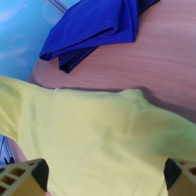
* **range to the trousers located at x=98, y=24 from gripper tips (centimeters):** 25.3
